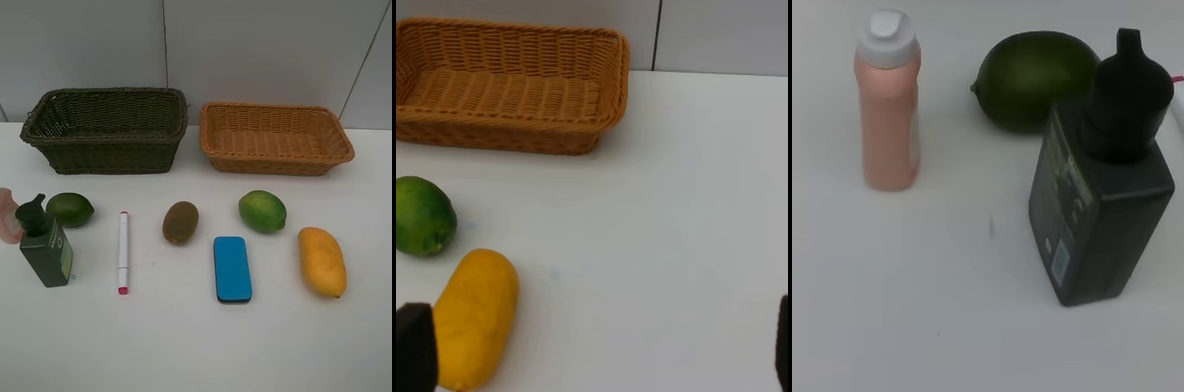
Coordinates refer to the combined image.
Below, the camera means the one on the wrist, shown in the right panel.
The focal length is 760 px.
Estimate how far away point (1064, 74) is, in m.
0.429
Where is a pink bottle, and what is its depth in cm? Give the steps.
Location: (890, 101)
Edge pixels: (860, 100), (918, 100)
Apparent span = 918 − 860 = 58 px
Actual span ≈ 2.9 cm
Distance from the camera = focal length × actual span / apparent span = 760 × 2.9 / 58 = 38.0 cm
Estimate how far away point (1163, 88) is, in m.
0.292
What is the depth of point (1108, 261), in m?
0.353
